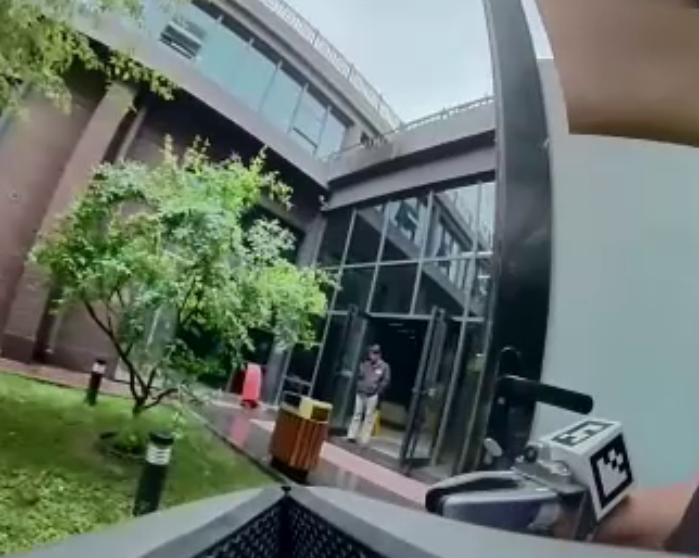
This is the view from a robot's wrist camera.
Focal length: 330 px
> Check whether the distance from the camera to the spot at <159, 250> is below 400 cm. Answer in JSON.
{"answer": true}
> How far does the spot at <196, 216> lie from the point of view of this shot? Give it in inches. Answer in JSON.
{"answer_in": 86.2}
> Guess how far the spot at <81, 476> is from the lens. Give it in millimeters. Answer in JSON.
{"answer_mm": 1339}
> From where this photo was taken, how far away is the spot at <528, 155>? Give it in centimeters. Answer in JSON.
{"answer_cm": 55.9}
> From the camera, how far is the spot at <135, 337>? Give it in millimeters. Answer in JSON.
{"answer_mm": 2097}
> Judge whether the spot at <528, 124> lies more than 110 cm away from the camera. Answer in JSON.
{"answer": false}
